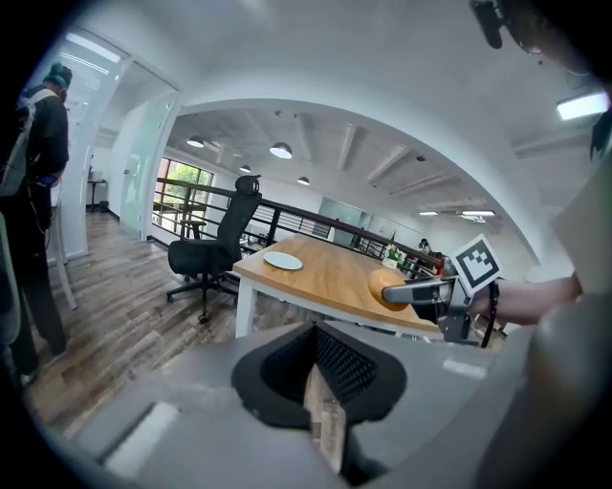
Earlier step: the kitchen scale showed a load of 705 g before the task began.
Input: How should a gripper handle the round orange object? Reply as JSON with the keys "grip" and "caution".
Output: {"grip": "close gently around its middle", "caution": "avoid squeezing hard or letting it roll away"}
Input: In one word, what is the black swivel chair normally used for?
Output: Sitting
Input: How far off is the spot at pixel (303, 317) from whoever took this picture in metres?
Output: 1.35 m
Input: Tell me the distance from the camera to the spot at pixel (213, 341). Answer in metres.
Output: 0.78 m
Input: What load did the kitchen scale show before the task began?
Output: 705 g
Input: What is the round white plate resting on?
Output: The plate is on the wooden tabletop.
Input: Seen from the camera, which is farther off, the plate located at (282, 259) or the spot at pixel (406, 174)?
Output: the spot at pixel (406, 174)
